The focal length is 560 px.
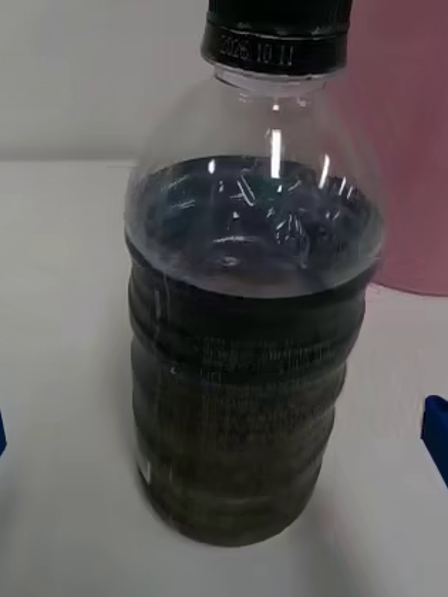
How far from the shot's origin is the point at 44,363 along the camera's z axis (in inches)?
10.27

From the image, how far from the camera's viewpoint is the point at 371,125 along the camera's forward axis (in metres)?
0.28

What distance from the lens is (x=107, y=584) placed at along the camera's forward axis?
185mm

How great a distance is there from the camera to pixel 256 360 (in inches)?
5.40

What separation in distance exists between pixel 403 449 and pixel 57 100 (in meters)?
0.32

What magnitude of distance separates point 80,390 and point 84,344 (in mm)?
29

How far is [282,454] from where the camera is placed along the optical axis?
16.6 cm

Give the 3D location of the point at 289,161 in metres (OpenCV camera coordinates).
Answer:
(0.015, -0.031, 0.126)

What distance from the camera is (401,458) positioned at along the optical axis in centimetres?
23.1

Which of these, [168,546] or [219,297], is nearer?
[219,297]

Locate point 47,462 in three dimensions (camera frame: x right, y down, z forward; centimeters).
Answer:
(-6.8, 6.3, 21.9)

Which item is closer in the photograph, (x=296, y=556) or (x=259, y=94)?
(x=259, y=94)

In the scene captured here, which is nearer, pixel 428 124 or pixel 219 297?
pixel 219 297

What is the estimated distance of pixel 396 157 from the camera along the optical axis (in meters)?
0.28

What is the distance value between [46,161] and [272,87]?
13.24 inches

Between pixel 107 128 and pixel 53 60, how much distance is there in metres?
0.06

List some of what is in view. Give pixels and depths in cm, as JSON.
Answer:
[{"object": "PET bottle", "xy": [252, 272], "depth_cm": 12.4}]

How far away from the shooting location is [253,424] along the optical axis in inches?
6.03
